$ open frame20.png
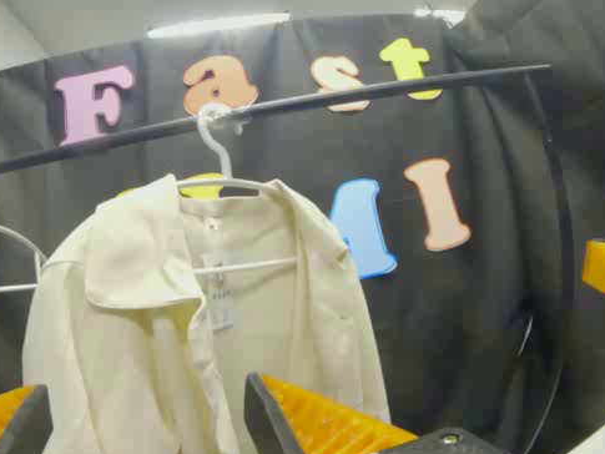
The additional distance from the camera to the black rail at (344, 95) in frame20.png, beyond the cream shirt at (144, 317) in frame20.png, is fifteen centimetres.
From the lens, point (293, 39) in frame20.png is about one hundred twenty-eight centimetres away.
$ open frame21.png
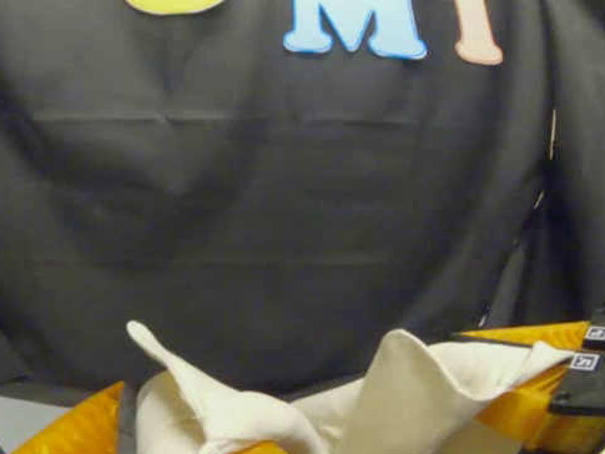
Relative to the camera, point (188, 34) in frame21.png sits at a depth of seventy centimetres.
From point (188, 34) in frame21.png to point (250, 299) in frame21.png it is sixty-five centimetres.
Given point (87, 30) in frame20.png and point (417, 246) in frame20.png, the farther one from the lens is point (87, 30) in frame20.png.
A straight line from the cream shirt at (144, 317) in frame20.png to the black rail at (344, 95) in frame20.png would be thirty-six centimetres long.
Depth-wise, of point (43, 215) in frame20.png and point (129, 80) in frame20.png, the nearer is point (43, 215) in frame20.png.
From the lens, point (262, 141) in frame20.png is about one hundred seventeen centimetres away.
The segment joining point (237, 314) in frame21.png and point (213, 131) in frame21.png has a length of forty-five centimetres.
